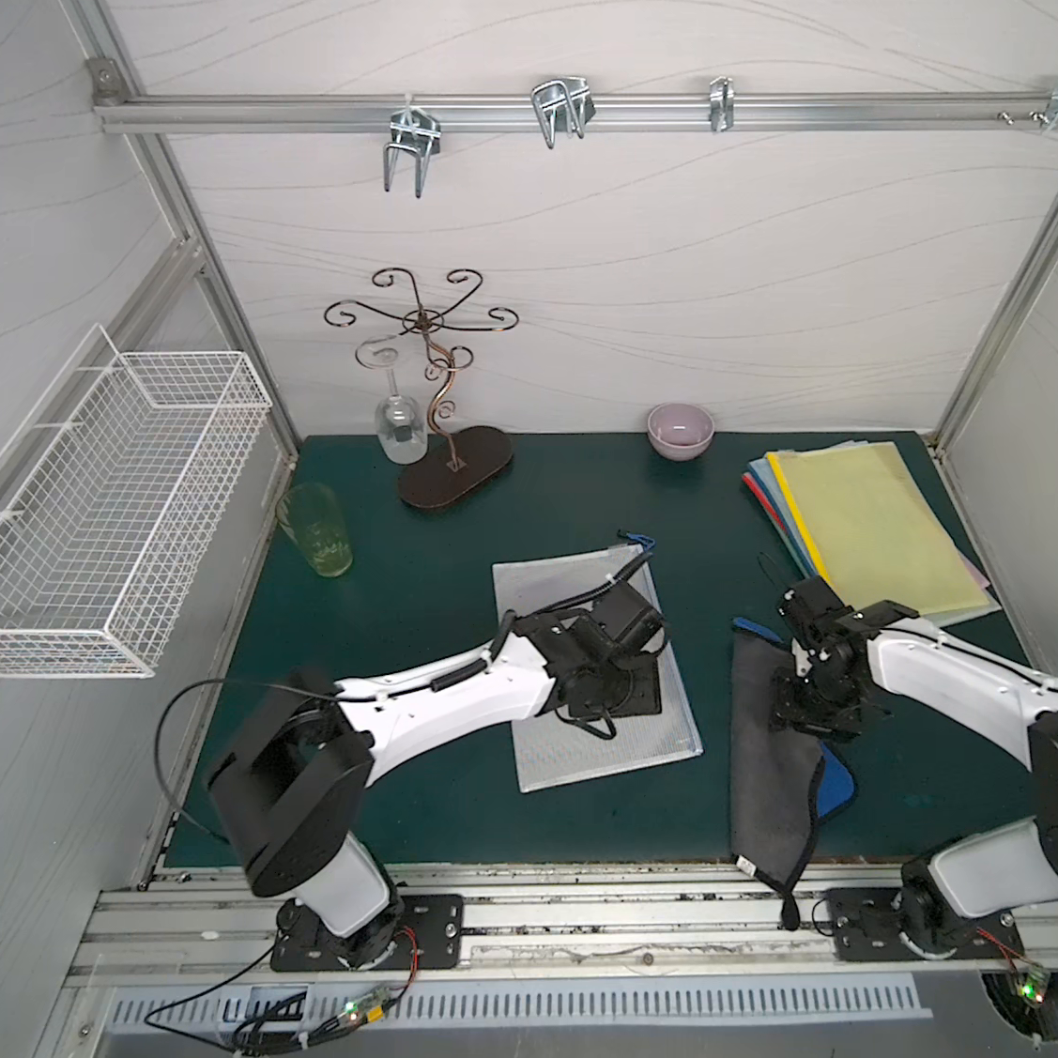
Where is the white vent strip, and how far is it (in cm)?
(842, 997), 71.7 cm
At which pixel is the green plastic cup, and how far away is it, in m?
(312, 517), 1.009 m
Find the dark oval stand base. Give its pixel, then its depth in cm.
(458, 467), 118.5 cm
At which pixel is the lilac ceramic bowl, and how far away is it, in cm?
(677, 433), 121.4 cm
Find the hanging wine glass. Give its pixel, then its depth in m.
(399, 437), 0.995 m
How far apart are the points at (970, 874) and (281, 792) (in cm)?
58.1
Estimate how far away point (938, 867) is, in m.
0.65
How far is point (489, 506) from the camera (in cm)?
116.4
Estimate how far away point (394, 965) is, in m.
0.72
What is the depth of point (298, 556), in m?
1.02
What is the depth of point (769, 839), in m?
0.81
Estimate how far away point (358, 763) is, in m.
0.43
